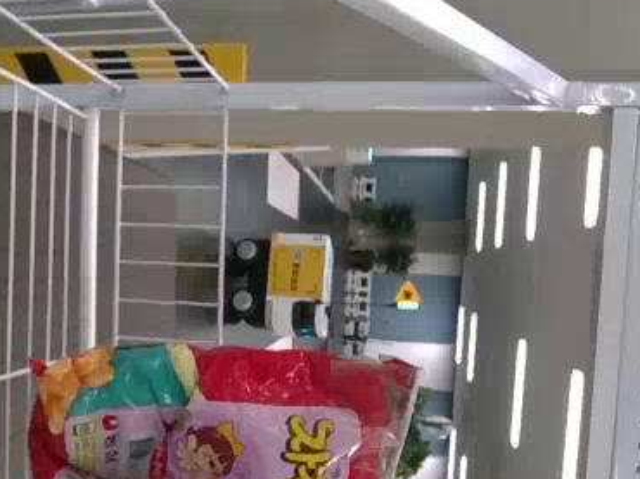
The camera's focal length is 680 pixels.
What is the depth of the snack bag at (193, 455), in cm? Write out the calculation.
Real size: about 20.5 cm
Edge pixels: (30, 441), (394, 473)
Size in pixels = sqrt((394 - 30)^2 + (473 - 441)^2) = 365 px
Depth = focal length * real size / size in pixels = 680 * 20.5 / 365 = 38.2 cm
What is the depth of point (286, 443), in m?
0.361
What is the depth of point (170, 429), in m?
0.375
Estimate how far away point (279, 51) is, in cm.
145.5
